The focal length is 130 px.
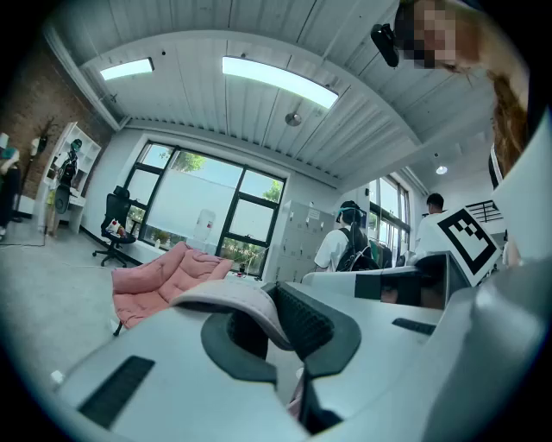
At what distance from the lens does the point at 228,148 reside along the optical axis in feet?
7.97

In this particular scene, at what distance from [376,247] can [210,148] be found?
4572 millimetres

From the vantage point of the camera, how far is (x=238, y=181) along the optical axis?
2695mm

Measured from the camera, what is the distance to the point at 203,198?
99.18 inches

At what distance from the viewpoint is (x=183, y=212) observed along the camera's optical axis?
7.787 feet

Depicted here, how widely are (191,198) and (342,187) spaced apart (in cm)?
335.0

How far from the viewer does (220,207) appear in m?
2.58

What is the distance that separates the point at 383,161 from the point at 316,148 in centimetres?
119.7

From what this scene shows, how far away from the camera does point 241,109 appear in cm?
171.3

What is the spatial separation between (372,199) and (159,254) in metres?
5.83

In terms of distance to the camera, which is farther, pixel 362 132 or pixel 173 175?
pixel 173 175

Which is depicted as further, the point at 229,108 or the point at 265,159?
the point at 265,159

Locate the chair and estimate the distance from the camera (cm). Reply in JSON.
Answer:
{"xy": [164, 280], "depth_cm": 86.0}

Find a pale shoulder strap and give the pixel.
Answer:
[236,297]

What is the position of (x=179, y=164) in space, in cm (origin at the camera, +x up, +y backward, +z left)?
(120.6, -245.2, 212.0)

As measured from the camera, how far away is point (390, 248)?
12.358 feet

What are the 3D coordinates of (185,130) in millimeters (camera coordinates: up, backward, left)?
(1830, -2135, 1851)

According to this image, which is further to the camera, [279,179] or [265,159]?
[279,179]

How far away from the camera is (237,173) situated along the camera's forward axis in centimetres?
276.8
